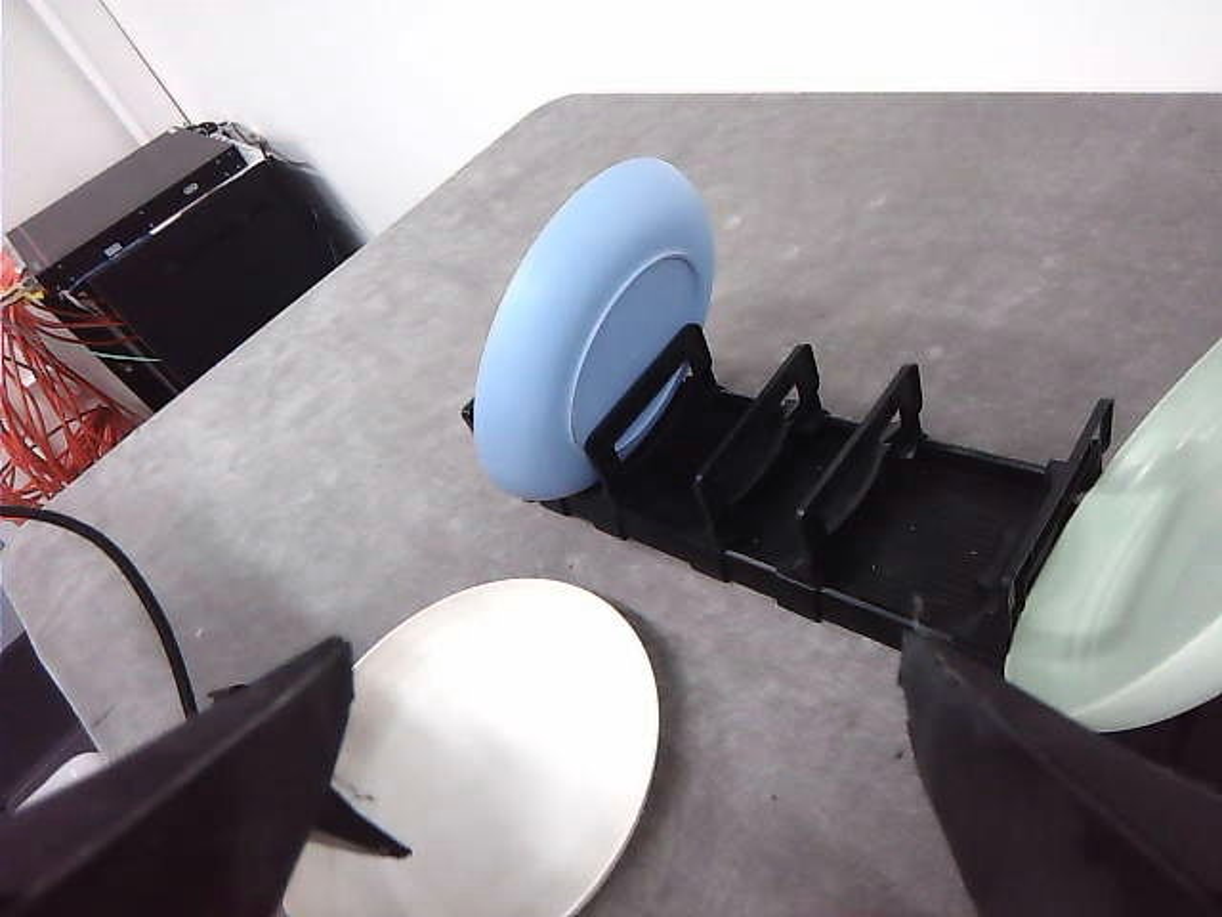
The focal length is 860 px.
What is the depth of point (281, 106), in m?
1.646
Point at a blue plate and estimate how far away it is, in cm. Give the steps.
Location: (594, 325)
Opposite edges: (489, 473), (688, 179)
Span in pixels = sqrt((688 - 489)^2 + (473 - 179)^2) = 355 px
Actual span ≈ 18.6 cm
Depth = focal length * actual span / span in pixels = 860 * 18.6 / 355 = 45.1 cm
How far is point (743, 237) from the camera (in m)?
0.694
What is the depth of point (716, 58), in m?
0.886
